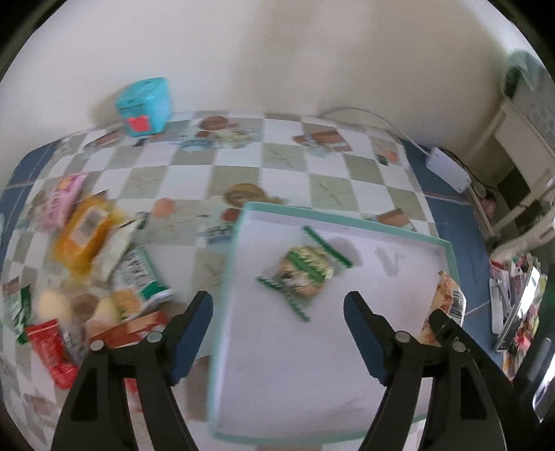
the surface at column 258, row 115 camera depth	0.356 metres
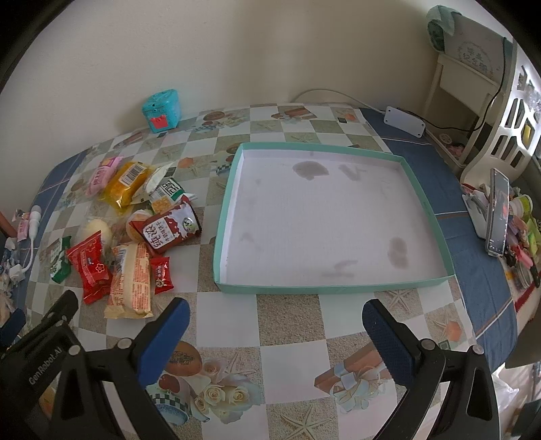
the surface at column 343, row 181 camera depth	0.304 metres
